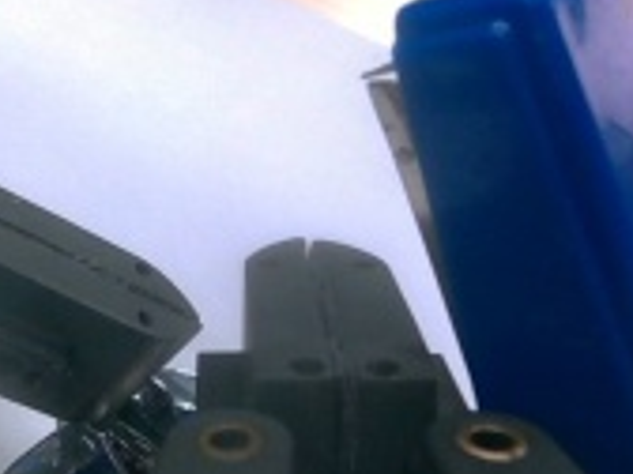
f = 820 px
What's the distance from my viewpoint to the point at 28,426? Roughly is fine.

About 16 centimeters.

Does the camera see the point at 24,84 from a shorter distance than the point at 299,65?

Yep.

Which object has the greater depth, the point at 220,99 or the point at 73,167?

The point at 220,99.

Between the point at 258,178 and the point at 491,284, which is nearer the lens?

The point at 491,284.

